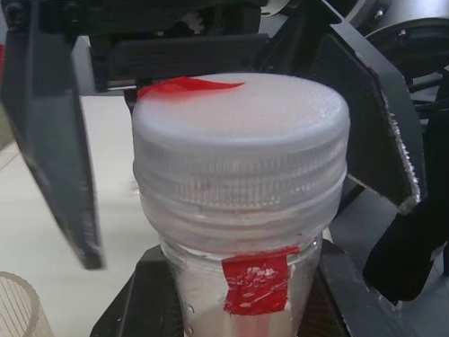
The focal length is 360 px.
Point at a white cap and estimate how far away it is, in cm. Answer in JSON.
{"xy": [240, 168], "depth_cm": 5.2}
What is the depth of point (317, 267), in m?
0.069
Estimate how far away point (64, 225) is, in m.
0.071
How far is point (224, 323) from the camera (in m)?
0.068
